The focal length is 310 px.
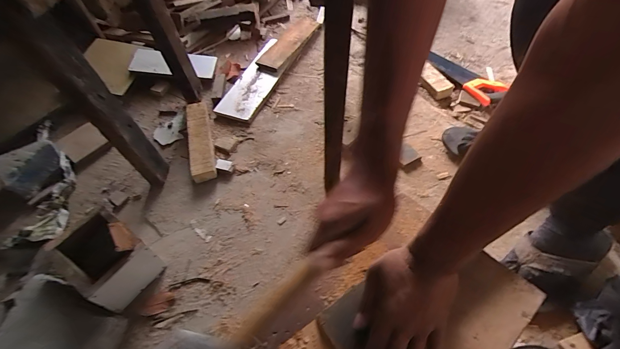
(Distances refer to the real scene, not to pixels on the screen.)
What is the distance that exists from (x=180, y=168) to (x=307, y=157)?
1.110 feet

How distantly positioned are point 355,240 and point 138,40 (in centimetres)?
122.9

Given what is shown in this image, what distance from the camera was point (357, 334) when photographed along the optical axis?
33.5 cm

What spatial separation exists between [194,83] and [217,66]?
15.5cm

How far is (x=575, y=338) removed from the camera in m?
0.525

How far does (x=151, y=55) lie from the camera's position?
3.313 feet

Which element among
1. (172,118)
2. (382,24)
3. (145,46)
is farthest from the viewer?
(145,46)

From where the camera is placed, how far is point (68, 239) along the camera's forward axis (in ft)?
1.922

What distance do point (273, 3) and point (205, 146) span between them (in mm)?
770

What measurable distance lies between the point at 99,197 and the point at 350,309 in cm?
71.4

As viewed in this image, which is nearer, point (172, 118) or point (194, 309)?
point (194, 309)

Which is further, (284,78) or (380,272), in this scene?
(284,78)

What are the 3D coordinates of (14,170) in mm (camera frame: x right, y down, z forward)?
(-709, -10, 742)

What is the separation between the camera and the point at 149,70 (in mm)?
998

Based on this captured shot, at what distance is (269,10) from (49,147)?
2.890ft

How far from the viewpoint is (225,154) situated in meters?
0.863

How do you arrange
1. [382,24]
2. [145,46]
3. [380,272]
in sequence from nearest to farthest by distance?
[382,24]
[380,272]
[145,46]

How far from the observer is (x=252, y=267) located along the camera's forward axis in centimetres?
64.7

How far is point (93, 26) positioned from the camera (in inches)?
42.75

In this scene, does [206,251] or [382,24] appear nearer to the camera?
[382,24]

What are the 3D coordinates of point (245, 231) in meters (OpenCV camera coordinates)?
(-0.147, 0.129, 0.700)

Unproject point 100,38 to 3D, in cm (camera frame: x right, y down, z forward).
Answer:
(-73.6, -47.8, 108.3)

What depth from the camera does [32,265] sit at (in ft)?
2.203
